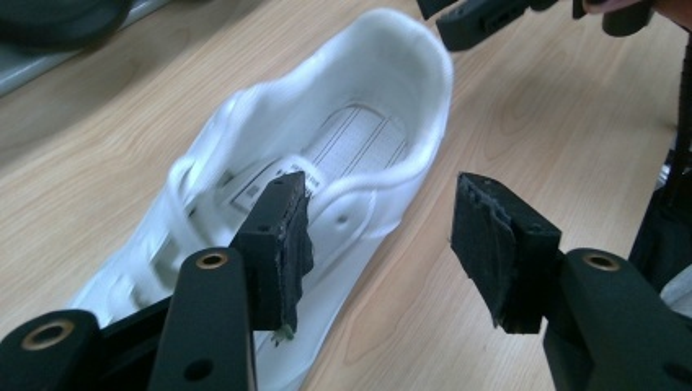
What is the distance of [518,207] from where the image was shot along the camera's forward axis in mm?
82

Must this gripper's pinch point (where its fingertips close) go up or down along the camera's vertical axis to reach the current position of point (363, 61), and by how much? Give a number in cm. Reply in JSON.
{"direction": "up", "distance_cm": 7.3}

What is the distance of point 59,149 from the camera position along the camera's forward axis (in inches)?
7.96

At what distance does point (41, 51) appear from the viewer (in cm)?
19.6

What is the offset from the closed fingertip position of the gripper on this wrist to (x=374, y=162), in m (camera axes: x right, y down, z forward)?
(0.008, -0.023, 0.112)

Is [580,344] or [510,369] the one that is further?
[510,369]

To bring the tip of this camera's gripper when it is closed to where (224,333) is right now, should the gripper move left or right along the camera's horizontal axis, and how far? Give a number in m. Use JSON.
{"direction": "left", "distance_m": 0.028}

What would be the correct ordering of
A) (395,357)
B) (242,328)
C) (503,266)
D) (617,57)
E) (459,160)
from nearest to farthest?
(242,328), (503,266), (395,357), (459,160), (617,57)

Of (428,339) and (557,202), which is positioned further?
(557,202)

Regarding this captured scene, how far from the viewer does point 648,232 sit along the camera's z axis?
274 millimetres

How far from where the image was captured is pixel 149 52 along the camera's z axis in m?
0.23

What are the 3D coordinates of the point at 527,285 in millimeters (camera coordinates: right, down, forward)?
(39, 19, 75)

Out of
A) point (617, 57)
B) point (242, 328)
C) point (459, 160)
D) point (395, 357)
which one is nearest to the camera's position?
point (242, 328)

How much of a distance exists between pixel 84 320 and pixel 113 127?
0.638 feet

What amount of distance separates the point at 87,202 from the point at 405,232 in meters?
0.19

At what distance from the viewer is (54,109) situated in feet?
0.69

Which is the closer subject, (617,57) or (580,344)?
(580,344)

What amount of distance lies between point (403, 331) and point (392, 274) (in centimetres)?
3.4

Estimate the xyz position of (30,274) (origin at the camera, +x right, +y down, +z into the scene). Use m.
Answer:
(-0.160, 0.040, 0.178)

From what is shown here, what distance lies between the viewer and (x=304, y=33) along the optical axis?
269 millimetres

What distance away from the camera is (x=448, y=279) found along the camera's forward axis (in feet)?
0.74

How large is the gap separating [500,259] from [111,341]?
0.08 m

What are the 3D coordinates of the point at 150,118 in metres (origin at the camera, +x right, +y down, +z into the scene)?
(-0.122, -0.049, 0.220)

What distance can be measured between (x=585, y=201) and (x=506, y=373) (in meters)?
0.15

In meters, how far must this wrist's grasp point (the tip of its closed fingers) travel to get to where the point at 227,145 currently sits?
0.07

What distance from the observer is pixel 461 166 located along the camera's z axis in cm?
25.7

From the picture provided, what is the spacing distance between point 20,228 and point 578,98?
408mm
